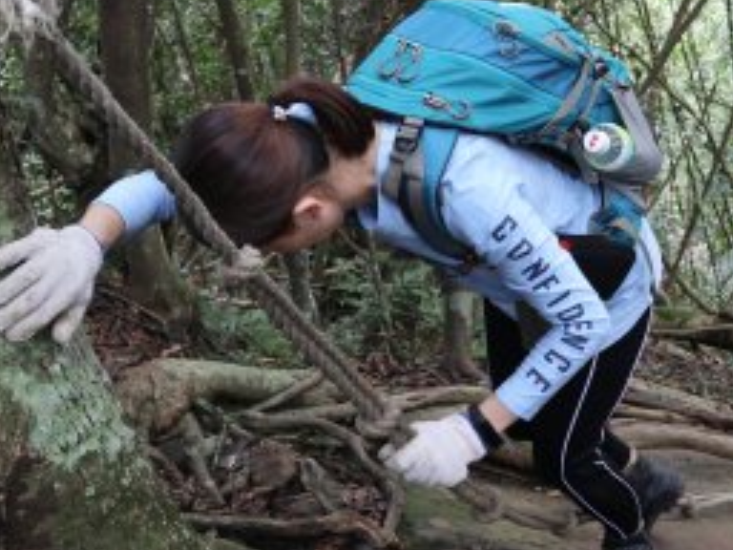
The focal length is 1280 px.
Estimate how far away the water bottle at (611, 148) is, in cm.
263.3
